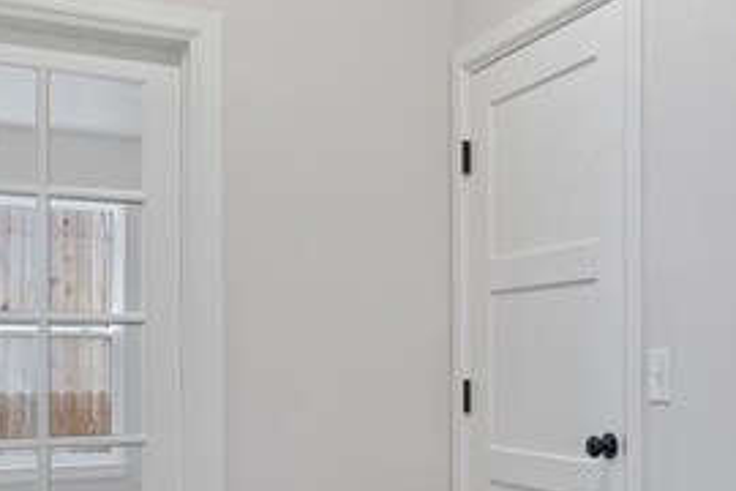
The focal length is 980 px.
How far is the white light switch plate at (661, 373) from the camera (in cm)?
235.4
